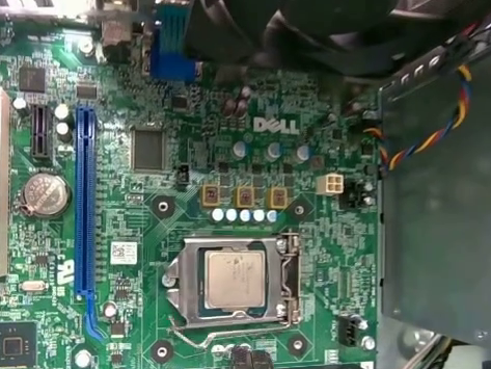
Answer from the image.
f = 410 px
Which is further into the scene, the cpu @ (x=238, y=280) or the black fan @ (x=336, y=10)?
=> The farther one is the cpu.
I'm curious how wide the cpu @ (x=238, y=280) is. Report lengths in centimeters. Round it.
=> 3 centimeters wide.
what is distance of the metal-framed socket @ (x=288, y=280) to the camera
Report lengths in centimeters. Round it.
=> Close to 23 centimeters.
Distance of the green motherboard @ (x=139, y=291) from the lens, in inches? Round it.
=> The camera is 8 inches from the green motherboard @ (x=139, y=291).
